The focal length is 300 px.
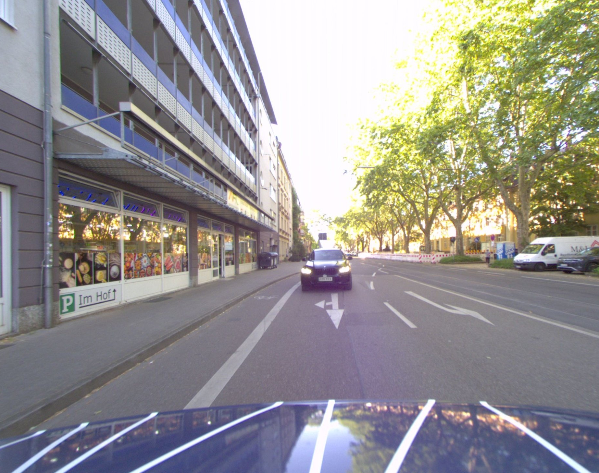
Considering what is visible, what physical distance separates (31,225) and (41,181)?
80 centimetres

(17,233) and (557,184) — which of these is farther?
(557,184)

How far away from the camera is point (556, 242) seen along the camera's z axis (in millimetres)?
17918

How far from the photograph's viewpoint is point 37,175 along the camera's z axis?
19.2ft

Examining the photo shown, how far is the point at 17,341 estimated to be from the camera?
17.6ft

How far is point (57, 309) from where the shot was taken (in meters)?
6.27

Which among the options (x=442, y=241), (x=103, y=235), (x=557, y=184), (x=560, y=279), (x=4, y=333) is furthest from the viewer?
(x=442, y=241)

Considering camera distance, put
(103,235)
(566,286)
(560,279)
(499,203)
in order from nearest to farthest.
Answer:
(566,286), (560,279), (103,235), (499,203)

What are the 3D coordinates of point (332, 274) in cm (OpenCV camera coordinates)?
(139, 152, 1140)

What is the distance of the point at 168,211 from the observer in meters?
11.2

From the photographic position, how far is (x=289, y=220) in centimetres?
5069

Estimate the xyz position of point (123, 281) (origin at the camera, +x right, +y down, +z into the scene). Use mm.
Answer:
(-4494, 1198, 8261)

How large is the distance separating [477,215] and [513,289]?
44.8 meters

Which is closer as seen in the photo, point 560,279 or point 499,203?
point 560,279

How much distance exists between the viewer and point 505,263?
853 inches

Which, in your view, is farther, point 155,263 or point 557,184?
point 557,184

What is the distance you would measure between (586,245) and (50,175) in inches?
1043

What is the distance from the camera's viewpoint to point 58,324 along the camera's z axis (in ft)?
20.5

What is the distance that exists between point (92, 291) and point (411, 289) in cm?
1034

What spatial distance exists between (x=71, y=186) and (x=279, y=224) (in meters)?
30.3

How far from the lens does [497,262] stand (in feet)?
73.9

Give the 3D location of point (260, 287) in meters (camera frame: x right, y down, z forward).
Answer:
(-1.62, 2.31, 13.38)

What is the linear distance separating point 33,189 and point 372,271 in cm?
1966
